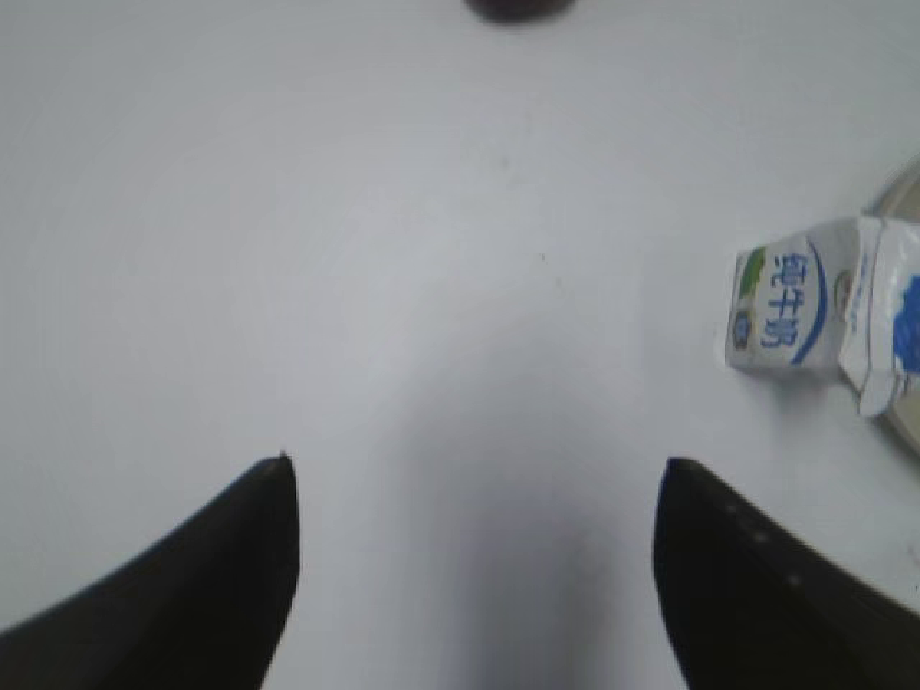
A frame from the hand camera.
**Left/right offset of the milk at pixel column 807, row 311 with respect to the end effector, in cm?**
14.7 cm right

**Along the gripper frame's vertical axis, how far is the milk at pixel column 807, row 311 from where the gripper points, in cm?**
3.1 cm down

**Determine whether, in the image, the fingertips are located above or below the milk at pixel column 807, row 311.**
below

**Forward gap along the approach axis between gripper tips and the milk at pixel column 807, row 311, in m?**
0.194 m

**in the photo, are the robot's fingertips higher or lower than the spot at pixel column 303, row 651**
higher

